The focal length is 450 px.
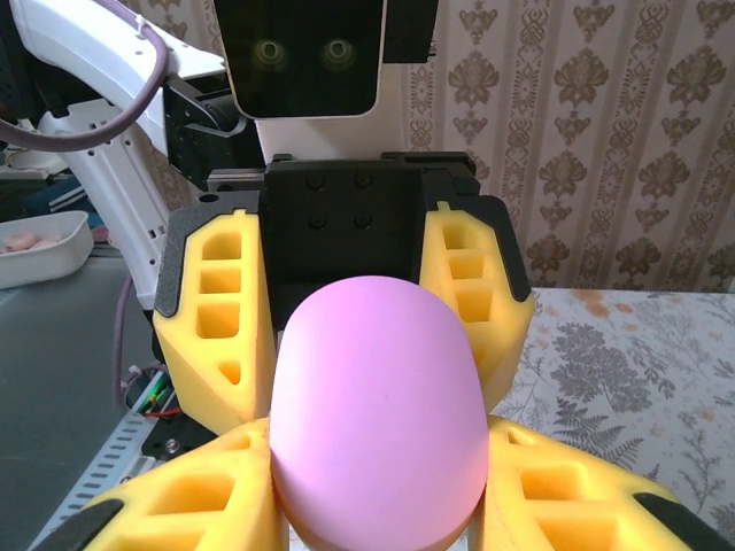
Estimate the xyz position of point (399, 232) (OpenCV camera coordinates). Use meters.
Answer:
(0.010, -0.015, 0.163)

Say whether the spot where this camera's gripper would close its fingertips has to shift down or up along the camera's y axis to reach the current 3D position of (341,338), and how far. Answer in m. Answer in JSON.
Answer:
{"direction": "up", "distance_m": 0.023}

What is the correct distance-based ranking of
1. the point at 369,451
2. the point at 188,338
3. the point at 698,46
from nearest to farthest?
the point at 369,451
the point at 188,338
the point at 698,46

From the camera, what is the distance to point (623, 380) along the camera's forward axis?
0.525 meters

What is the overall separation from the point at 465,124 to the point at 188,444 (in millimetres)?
547

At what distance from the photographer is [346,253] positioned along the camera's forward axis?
0.167m

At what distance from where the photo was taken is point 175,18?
24.48 inches

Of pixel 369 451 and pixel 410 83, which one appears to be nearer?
pixel 369 451

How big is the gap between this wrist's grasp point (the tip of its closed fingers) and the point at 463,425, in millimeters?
23

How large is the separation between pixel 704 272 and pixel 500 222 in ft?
2.537

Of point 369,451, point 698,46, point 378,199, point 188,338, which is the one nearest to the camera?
point 369,451

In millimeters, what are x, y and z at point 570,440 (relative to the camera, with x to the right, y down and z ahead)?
(206, 171, 460)

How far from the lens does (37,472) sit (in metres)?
0.458

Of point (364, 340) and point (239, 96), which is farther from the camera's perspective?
point (239, 96)

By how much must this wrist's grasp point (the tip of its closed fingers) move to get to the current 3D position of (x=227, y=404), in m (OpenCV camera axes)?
(-0.033, -0.006, 0.007)

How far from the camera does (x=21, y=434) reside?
0.499 meters

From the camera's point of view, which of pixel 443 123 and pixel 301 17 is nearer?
pixel 301 17

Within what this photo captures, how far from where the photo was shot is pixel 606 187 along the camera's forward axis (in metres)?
0.671

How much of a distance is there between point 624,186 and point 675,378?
29.2 centimetres

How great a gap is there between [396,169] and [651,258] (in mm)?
723

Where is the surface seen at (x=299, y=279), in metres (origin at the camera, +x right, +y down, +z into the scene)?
(-0.027, 0.002, 0.172)

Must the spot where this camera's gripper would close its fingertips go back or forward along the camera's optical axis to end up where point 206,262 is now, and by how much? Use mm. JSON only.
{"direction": "forward", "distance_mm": 28}

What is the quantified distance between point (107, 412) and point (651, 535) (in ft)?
1.951

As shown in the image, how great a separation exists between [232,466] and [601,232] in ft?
2.469

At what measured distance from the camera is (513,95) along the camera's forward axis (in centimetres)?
62.0

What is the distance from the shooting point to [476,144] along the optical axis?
662 millimetres

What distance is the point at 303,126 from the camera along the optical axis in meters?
0.154
